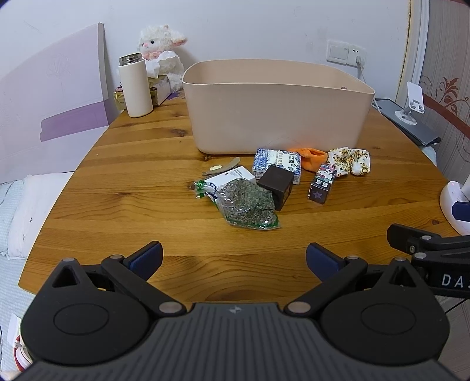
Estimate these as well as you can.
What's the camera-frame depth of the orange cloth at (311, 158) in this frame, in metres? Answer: about 0.28 metres
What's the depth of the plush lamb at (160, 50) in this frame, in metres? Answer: about 0.51 metres
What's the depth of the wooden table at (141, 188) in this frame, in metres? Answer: about 0.29 metres
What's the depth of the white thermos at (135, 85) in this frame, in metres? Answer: about 0.41 metres
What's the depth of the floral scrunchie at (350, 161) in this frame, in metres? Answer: about 0.29 metres
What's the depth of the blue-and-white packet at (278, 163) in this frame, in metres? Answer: about 0.28 metres
